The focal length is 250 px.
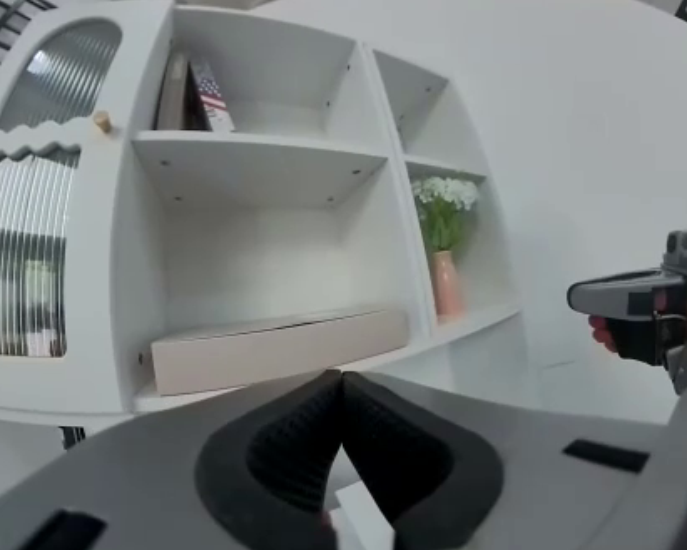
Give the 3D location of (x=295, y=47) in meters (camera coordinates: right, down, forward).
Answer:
(-0.103, -0.485, 0.409)

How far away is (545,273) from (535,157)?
344 mm

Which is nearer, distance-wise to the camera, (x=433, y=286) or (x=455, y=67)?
(x=433, y=286)

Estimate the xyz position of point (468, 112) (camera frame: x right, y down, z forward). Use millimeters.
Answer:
(325, -406, 527)

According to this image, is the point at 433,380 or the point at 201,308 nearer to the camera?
the point at 201,308

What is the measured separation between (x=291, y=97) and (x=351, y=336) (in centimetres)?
61.4

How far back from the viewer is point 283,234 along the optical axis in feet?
1.762

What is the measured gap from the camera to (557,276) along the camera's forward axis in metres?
0.599

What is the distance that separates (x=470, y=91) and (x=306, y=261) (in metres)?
0.860

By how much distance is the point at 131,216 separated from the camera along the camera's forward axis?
25.3cm

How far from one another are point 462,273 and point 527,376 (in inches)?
11.59

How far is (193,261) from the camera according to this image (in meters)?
0.455

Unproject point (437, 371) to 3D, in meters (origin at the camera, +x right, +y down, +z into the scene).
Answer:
(0.271, 0.286, 0.700)

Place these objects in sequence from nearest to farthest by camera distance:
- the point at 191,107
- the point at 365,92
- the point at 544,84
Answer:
the point at 191,107
the point at 365,92
the point at 544,84

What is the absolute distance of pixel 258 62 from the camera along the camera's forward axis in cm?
42.9

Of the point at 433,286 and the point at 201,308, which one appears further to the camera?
the point at 433,286

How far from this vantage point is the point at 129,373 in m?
0.217

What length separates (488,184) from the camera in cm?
51.7

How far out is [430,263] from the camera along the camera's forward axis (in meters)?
0.532

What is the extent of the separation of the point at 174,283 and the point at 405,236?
0.436 meters

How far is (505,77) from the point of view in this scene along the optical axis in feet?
1.978

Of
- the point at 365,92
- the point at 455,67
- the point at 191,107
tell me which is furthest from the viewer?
the point at 455,67

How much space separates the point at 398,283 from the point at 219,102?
0.439m
